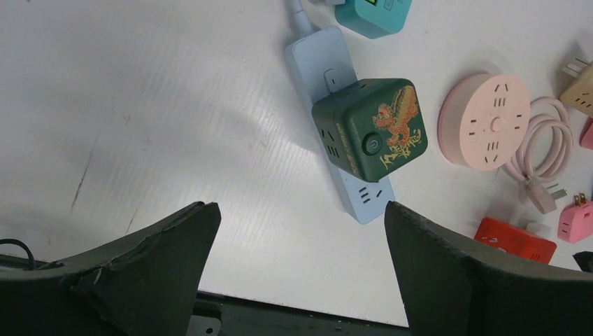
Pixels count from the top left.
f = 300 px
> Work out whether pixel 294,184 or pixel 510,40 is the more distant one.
pixel 510,40
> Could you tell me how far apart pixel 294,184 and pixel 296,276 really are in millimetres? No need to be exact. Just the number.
93
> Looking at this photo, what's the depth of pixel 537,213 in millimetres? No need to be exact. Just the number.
402
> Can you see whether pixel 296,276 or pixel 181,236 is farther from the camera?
pixel 296,276
